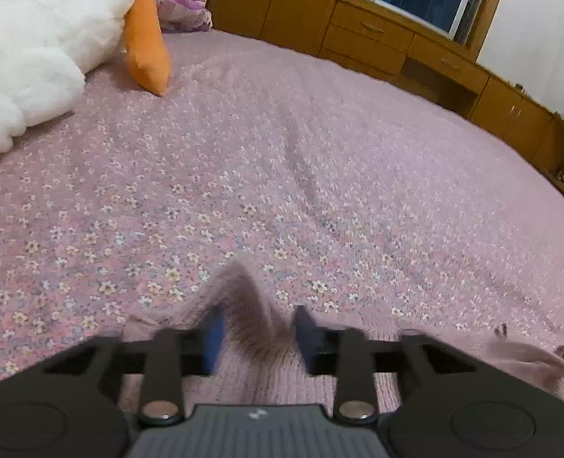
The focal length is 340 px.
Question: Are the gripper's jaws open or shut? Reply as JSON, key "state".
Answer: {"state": "open"}

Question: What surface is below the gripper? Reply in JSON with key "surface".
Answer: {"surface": "bed with a floral cover"}

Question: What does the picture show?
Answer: A gripper is over a pink floral bedspread, with part of a white plush toy at the upper left and wooden furniture in the background.

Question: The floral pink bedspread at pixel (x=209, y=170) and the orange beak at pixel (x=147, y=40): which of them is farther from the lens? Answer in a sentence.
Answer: Of the pair the floral pink bedspread at pixel (x=209, y=170) and the orange beak at pixel (x=147, y=40), the one farther out is the orange beak.

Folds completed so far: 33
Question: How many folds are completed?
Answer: 33 folds

